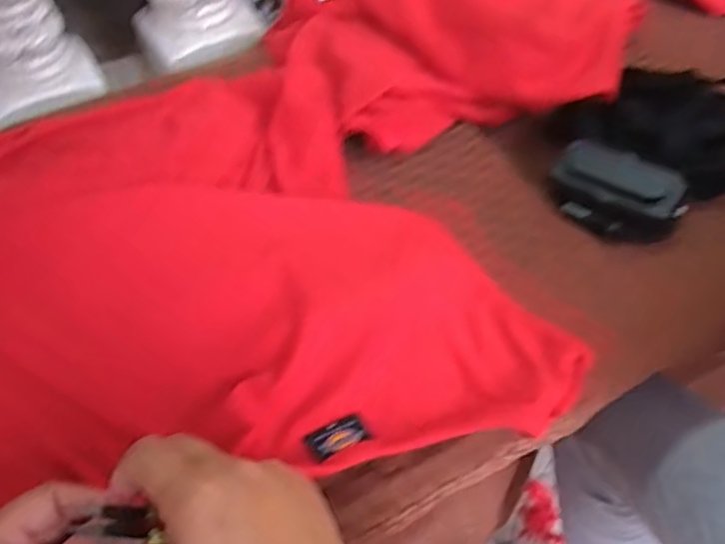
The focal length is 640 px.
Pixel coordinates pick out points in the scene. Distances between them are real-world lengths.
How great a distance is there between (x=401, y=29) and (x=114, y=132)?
300mm

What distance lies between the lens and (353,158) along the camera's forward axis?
23.31 inches

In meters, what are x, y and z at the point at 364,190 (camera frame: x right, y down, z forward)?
(0.002, -0.073, 0.579)

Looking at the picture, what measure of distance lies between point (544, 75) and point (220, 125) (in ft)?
0.982

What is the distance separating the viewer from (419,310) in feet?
1.528

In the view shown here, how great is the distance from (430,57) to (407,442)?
1.248ft

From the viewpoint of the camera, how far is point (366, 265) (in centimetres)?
47.9

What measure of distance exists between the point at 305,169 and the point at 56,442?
11.88 inches

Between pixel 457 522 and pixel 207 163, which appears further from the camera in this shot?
pixel 457 522

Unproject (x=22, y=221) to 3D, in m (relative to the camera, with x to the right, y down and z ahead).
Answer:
(-0.225, -0.033, 0.426)

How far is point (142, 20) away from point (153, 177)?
1.230ft

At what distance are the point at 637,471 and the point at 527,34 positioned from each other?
1.342ft

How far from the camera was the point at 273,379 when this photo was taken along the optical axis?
43.3 cm

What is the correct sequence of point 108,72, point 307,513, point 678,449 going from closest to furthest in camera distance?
point 307,513
point 678,449
point 108,72

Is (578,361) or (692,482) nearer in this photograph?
(578,361)

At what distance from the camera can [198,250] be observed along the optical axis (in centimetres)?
53.0

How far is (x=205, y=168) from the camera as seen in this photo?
53.4 centimetres

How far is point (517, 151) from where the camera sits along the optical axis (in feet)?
1.981

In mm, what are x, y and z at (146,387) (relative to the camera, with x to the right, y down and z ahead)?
(-180, 96, 536)

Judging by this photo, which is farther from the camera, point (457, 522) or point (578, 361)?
point (457, 522)

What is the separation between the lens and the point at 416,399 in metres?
0.442

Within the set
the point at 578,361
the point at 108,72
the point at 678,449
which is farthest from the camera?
the point at 108,72

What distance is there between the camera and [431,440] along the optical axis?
41.7 cm
